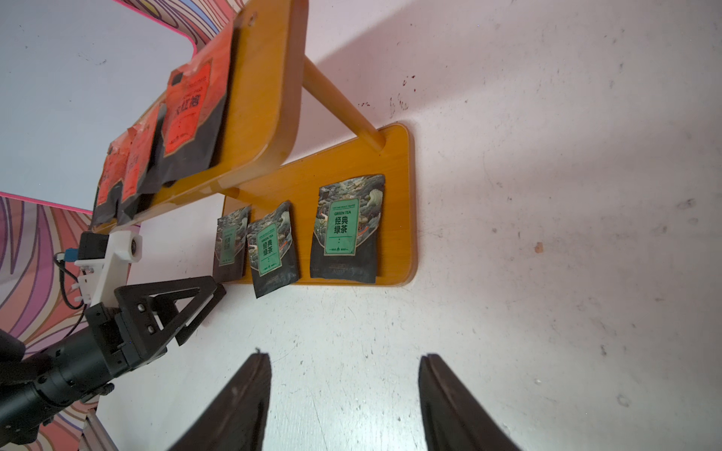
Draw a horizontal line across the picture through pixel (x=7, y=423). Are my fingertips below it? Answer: No
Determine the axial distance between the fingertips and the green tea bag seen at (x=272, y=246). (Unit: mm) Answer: About 181 millimeters
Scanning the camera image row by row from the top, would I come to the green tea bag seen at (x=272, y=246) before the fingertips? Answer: Yes
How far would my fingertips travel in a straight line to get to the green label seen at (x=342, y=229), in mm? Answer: About 146 millimeters
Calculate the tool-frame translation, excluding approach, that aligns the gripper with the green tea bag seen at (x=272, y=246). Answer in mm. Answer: Left 88 millimeters and down 59 millimeters
